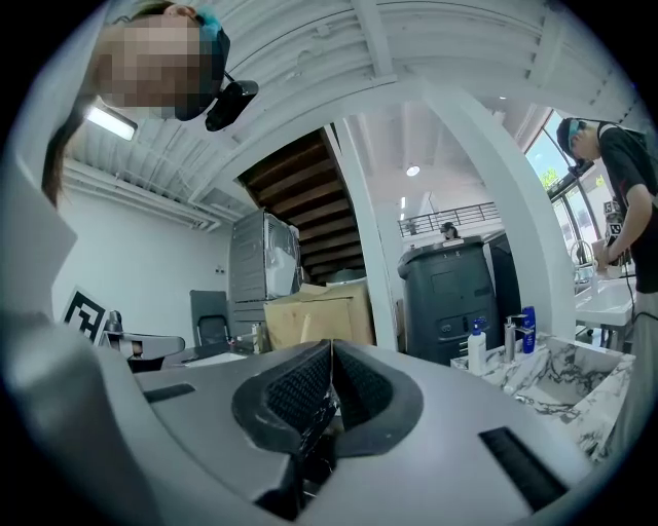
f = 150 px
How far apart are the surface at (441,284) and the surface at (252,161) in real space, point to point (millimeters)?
About 2070 mm.
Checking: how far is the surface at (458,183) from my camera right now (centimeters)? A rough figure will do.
About 388 cm.
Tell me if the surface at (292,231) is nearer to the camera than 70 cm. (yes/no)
No.
